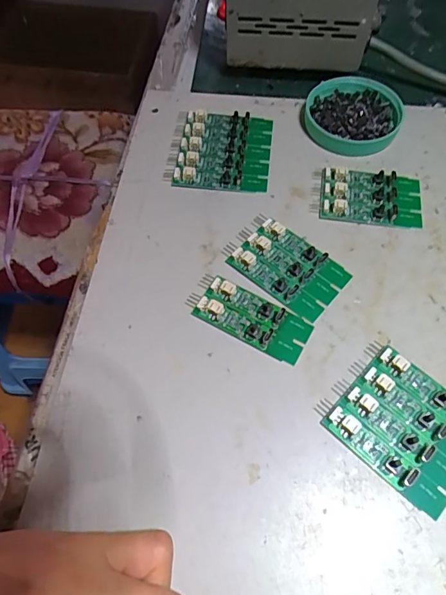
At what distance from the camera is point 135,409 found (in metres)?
0.218

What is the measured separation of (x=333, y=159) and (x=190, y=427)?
199 mm

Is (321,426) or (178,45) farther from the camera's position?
(178,45)

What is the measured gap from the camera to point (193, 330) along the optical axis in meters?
0.239

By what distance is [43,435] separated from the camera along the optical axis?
0.699 feet

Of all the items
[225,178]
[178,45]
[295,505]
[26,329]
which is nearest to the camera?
[295,505]

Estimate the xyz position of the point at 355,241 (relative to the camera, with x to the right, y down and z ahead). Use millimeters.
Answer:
(81, -34, 263)

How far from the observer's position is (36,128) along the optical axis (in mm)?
620

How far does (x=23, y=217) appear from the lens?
0.563 metres

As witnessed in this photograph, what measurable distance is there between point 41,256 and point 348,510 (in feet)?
1.525

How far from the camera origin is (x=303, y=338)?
0.233m

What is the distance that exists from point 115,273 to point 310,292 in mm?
115

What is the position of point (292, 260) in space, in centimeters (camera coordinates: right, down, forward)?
(4.1, -2.2, 25.5)

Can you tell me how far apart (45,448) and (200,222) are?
0.155 m

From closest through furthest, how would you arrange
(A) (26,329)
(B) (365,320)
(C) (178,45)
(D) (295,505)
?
(D) (295,505), (B) (365,320), (C) (178,45), (A) (26,329)

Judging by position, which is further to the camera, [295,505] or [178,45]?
[178,45]

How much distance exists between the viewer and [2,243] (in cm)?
54.1

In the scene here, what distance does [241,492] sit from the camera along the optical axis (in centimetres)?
19.8

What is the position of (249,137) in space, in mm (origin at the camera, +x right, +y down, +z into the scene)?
(19, -111, 301)

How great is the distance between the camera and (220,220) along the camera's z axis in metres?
0.270

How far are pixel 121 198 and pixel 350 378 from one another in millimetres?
178

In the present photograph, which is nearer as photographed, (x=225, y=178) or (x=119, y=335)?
(x=119, y=335)

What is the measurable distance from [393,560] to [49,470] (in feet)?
0.520
